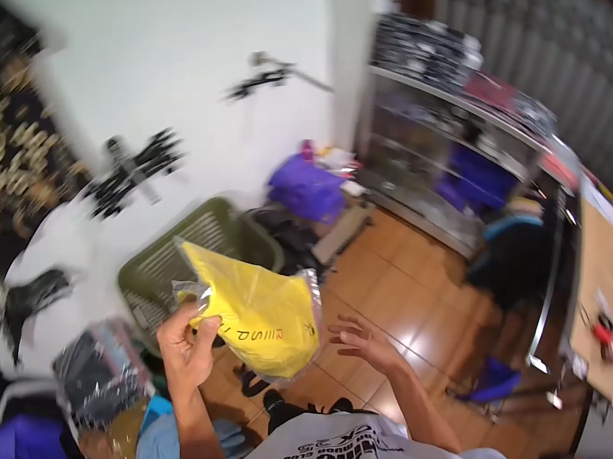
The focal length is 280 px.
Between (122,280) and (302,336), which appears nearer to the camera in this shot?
(302,336)

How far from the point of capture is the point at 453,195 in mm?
1403

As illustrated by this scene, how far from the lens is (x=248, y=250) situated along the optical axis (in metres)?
1.19

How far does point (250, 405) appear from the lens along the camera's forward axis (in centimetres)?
125.8

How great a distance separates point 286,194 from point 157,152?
929 millimetres

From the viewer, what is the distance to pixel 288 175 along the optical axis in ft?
4.94

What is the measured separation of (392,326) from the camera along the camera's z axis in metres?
1.54

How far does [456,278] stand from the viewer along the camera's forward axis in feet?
5.21

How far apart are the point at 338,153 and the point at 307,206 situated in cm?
37.8

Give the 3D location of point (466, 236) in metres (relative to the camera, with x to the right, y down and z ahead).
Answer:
(1.055, 0.036, 1.631)

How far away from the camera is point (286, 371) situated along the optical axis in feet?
1.58

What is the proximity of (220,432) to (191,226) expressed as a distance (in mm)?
906

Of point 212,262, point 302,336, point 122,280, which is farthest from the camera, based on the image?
point 122,280

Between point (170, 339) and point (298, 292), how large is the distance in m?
0.29

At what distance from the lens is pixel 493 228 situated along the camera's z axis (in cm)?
125.3

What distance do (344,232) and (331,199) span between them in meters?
0.31

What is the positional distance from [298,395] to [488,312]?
128.1 cm

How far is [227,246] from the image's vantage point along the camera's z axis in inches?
45.52

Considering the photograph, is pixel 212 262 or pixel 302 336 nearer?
pixel 212 262

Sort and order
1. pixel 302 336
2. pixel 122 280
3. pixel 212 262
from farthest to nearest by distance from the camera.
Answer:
pixel 122 280
pixel 302 336
pixel 212 262

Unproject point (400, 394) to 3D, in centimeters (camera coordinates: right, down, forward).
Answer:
(17.7, 30.1, 43.0)

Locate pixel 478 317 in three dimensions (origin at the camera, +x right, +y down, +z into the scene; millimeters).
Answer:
(1086, 538, 1454)
